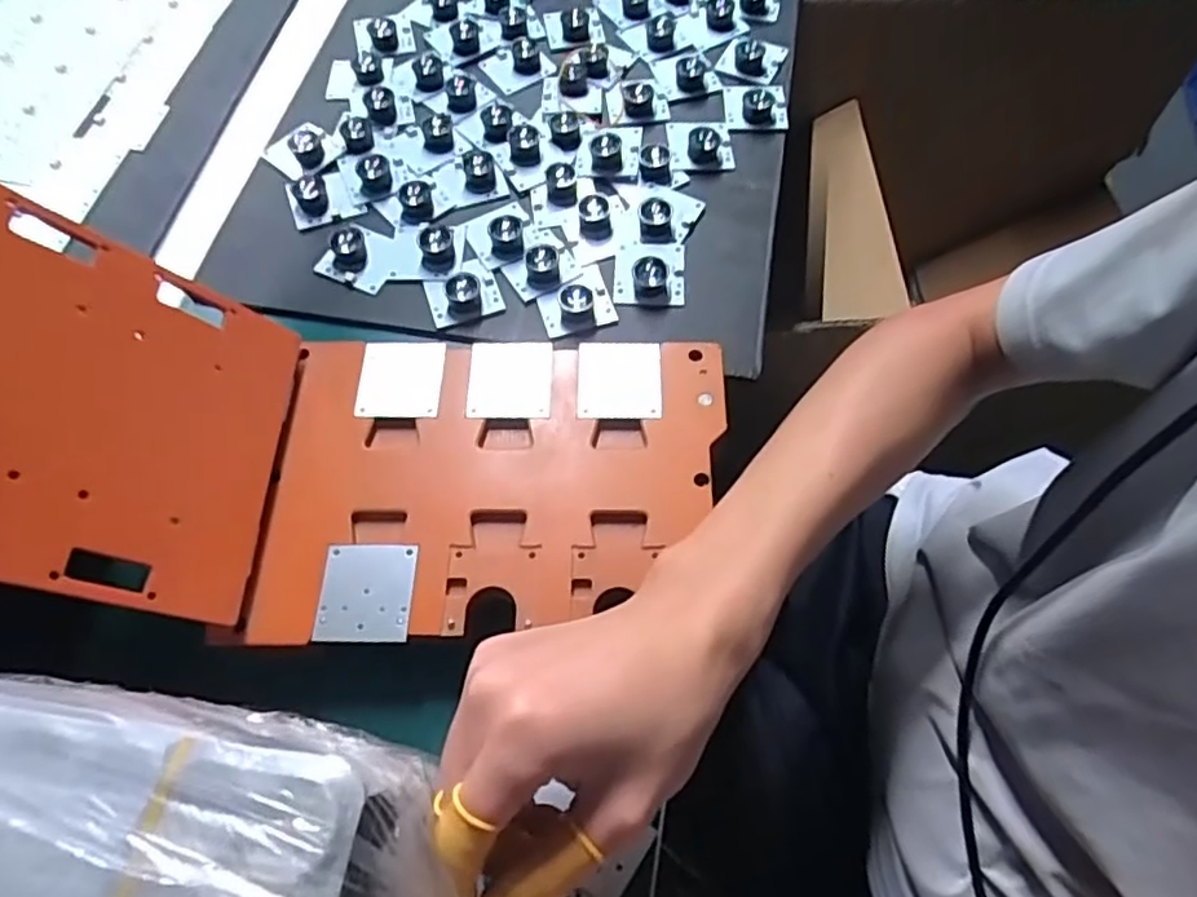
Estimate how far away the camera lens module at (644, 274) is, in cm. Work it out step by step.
Endpoints: (613, 278), (684, 278)
True span ~ 4.6 cm
Span in pixels = 684 - 613 = 71 px
Focal length ~ 750 px
Depth = focal length * true span / span in pixels = 750 * 4.6 / 71 = 48.6 cm
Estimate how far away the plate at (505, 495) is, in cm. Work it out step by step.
Endpoints: (272, 492), (712, 492)
True span ~ 22.6 cm
Span in pixels = 712 - 272 = 440 px
Depth = focal length * true span / span in pixels = 750 * 22.6 / 440 = 38.5 cm
